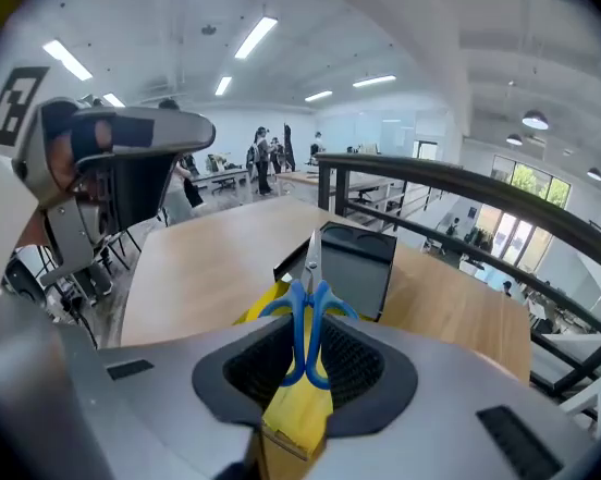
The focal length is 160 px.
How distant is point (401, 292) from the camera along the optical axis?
0.326 metres

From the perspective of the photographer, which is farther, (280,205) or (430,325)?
(280,205)

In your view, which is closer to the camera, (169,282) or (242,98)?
(169,282)

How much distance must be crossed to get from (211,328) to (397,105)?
18.599 ft

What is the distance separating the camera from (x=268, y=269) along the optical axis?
41.9cm

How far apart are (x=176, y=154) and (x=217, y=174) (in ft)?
8.884

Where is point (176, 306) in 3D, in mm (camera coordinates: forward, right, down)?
(308, -276, 148)

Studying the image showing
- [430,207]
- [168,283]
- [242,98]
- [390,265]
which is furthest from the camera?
[242,98]

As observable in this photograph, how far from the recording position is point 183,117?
3.48 inches

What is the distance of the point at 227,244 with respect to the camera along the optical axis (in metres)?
0.529

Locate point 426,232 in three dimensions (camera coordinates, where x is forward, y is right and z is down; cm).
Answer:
(50.9, 45.9, -2.6)

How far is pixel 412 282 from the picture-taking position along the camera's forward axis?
0.347m

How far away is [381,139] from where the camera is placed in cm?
403.8

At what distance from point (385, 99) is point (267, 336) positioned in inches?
227.53

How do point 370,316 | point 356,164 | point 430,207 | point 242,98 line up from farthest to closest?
1. point 242,98
2. point 430,207
3. point 356,164
4. point 370,316

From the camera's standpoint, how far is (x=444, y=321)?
0.804 ft

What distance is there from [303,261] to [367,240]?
0.549 ft

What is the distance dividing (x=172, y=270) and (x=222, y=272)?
0.550 feet

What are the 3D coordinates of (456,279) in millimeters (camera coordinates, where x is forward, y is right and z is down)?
(331, 417, 108)

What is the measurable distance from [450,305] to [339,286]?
0.272m

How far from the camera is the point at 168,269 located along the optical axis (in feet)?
1.360

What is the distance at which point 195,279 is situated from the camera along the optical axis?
1.264ft

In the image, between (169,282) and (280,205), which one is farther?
(280,205)
